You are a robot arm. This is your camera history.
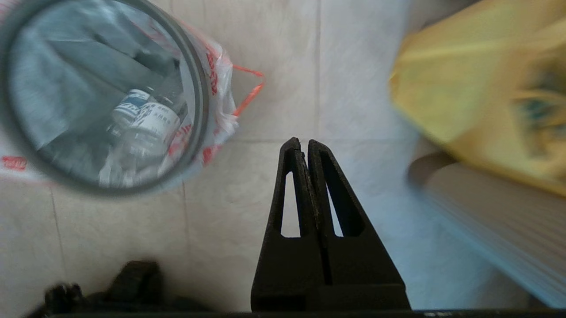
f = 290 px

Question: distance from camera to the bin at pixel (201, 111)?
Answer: 0.35 meters, roughly.

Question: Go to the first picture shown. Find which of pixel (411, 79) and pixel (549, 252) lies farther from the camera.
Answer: The farther one is pixel (411, 79).

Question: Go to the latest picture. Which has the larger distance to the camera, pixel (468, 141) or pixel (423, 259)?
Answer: It would be pixel (423, 259).

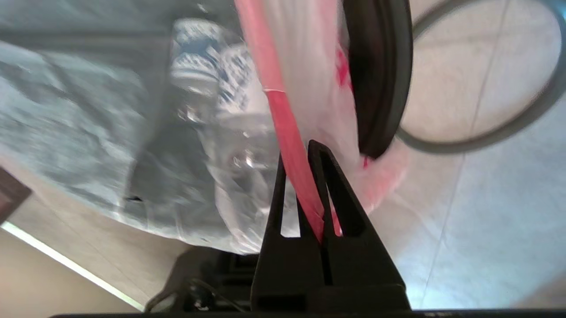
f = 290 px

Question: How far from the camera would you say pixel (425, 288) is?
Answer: The depth is 0.84 meters.

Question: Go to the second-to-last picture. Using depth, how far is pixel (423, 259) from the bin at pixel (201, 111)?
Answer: Estimated: 0.66 meters.

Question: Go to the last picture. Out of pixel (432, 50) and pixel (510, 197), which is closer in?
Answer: Pixel (432, 50), it seems.

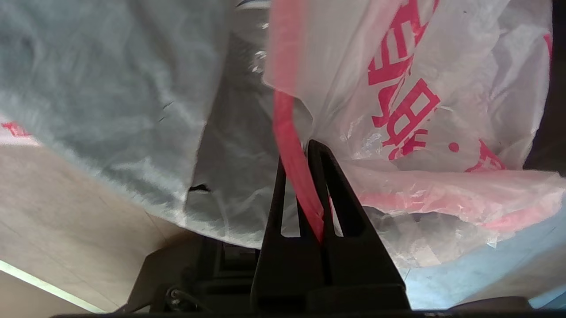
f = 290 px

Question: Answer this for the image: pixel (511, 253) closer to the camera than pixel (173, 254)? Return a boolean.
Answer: false

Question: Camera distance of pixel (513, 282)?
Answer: I'd estimate 0.87 meters.

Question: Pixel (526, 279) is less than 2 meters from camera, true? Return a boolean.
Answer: true

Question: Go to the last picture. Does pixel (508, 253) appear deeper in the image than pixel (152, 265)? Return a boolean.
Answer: true

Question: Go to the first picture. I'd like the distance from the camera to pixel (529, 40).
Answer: Depth: 0.30 meters.

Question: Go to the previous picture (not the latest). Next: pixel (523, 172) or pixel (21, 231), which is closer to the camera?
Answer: Pixel (523, 172), it seems.

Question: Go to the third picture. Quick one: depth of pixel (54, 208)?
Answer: The camera is 0.58 meters from pixel (54, 208).

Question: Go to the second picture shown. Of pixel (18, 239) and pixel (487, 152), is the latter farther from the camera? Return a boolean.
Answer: false

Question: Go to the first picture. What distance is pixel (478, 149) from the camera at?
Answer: 0.45 meters from the camera.

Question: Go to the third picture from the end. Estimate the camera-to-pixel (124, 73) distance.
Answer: It's roughly 0.46 meters from the lens.

